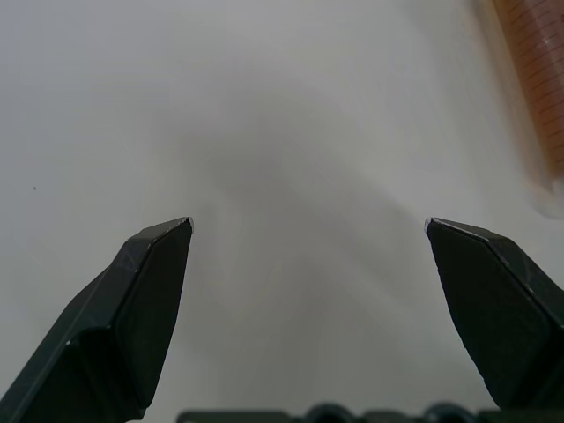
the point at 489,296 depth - 2.8 inches
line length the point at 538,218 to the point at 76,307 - 6.1 inches
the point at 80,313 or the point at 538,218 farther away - the point at 538,218
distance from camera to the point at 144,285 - 2.6 inches
